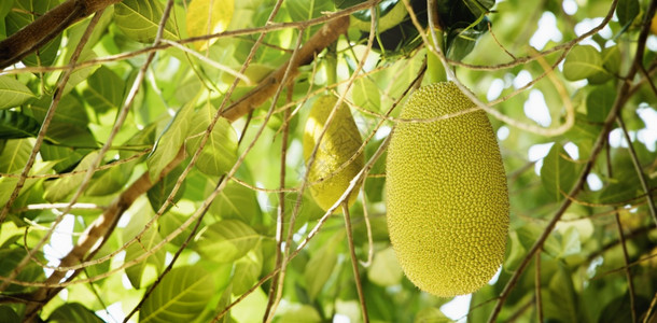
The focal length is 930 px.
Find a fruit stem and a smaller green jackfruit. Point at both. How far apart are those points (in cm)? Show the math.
Fruit stem: pixel (435, 61), depth ~ 178.9 cm
Smaller green jackfruit: pixel (332, 152), depth ~ 186.4 cm
Offset across the image ~ 26.3 cm
Depth offset = 186.4 - 178.9 = 7.5 cm
Total distance = sqrt(offset across the image**2 + depth offset**2) = sqrt(26.3**2 + 7.5**2) = 27.3 cm
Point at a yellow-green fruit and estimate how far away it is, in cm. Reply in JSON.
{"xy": [446, 194], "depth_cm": 159.0}
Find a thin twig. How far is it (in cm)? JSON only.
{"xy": [367, 227], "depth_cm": 182.8}
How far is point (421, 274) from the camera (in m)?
1.61
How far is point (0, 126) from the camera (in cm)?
184.6
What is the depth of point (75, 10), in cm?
156.8
